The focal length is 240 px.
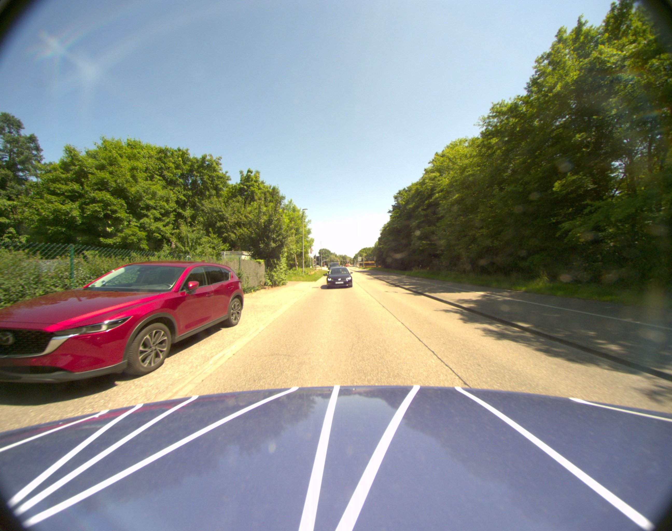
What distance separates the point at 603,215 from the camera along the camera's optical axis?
7.99 m

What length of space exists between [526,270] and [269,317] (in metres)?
18.8

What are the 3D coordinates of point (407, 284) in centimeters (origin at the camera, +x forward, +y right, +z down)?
(1905, 571, 134)

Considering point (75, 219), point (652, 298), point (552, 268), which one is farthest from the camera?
point (75, 219)

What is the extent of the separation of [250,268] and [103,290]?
822 cm

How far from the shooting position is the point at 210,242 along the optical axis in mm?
22677

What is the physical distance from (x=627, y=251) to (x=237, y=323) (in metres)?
16.7

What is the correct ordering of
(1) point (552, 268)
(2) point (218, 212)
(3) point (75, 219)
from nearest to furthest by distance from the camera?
1. (1) point (552, 268)
2. (3) point (75, 219)
3. (2) point (218, 212)

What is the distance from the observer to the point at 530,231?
45.9 ft

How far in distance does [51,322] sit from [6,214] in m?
39.2

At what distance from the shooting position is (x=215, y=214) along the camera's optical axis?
2518cm

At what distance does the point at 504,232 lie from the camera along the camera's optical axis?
49.3 feet

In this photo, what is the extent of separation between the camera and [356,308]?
9197 millimetres

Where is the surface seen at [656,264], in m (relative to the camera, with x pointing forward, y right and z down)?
(8.75, 11.82, -0.15)

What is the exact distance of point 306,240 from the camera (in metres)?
31.1

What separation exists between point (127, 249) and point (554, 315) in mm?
29140

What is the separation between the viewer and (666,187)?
6.31 m

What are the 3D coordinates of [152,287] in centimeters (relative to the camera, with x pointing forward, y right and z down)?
(508, -397, 42)

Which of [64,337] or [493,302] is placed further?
[493,302]

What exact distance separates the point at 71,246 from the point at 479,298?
2728 centimetres

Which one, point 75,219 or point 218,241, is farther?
point 218,241

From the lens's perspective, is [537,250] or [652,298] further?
[537,250]

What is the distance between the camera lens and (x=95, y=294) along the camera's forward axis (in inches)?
161
